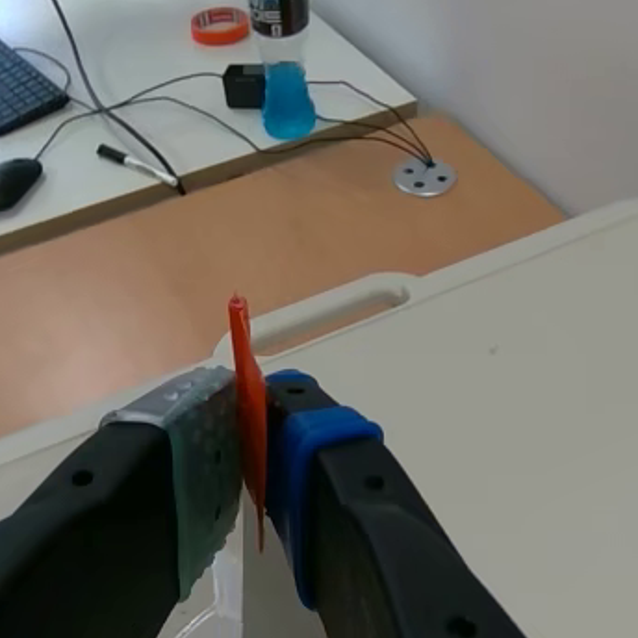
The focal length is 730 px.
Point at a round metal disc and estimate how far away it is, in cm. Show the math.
Position in the image: (418, 180)
Edges: (393, 176), (454, 180)
Size in pixels = sqrt((454 - 393)^2 + (180 - 176)^2) = 61 px
True size ≈ 7.3 cm
Depth = focal length * true size / size in pixels = 730 * 7.3 / 61 = 87.4 cm
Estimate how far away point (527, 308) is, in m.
0.432
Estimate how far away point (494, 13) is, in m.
0.799
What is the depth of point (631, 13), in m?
0.640
